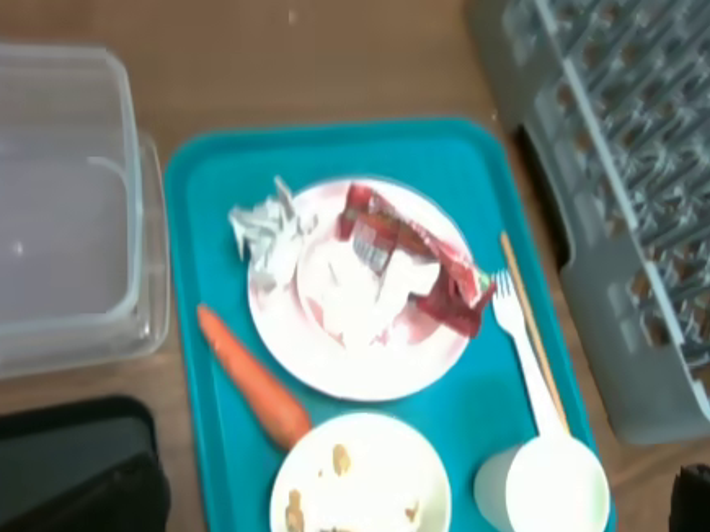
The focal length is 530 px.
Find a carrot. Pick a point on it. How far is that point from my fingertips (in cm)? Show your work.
Where the fingertips would meet: pixel (415, 482), depth ≈ 9.5 cm
Carrot: pixel (276, 407), depth ≈ 37.2 cm
Ahead = object depth - fingertip depth = 37.2 - 9.5 = 27.7 cm
Right of the fingertips ≈ -10.0 cm
Down from the fingertips ≈ 4.5 cm
Straight-line distance = √(ahead² + right² + down²) = √(27.7² + (-10.0)² + 4.5²) = 29.8 cm
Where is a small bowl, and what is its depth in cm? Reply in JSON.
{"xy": [399, 449], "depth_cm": 38.8}
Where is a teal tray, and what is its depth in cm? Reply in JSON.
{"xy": [436, 154], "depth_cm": 50.3}
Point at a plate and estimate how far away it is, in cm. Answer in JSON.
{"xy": [399, 367], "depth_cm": 41.2}
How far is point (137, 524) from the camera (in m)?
0.086
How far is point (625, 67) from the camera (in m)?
0.530
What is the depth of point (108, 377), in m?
0.376
